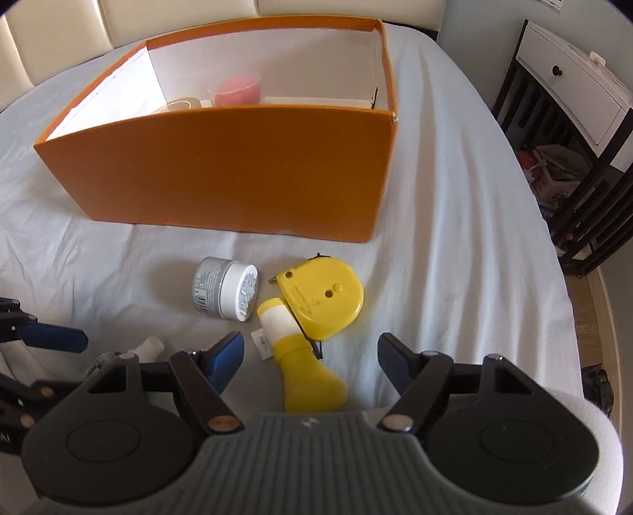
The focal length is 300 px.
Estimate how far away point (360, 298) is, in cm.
18.6
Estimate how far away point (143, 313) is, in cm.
20.0
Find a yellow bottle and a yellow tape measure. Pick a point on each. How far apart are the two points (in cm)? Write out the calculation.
Yellow bottle: at (309, 380), depth ≈ 15.7 cm
Yellow tape measure: at (320, 297), depth ≈ 18.5 cm
Gap in the image plane ≈ 4.4 cm
Depth gap = 18.5 − 15.7 = 2.8 cm
Distance = √(gap in the image plane² + depth gap²) = √(4.4² + 2.8²) = 5.2 cm
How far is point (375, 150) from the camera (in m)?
0.14
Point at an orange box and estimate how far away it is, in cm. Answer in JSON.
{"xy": [237, 170], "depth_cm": 16.9}
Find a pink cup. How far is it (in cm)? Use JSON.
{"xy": [237, 91], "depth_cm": 25.0}
